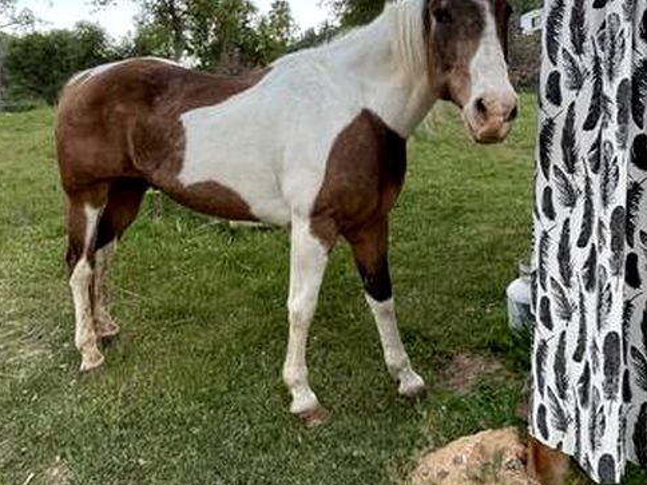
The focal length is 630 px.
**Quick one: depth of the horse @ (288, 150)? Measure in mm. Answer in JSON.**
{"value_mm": 2404}

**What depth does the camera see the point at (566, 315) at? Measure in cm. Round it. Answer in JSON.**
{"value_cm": 177}

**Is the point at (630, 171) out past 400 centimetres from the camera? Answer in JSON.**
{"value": false}

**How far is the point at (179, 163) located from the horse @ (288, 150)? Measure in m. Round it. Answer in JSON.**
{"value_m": 0.52}

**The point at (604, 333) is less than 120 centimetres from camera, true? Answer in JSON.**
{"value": false}

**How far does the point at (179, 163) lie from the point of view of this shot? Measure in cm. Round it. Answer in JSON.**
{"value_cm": 262}

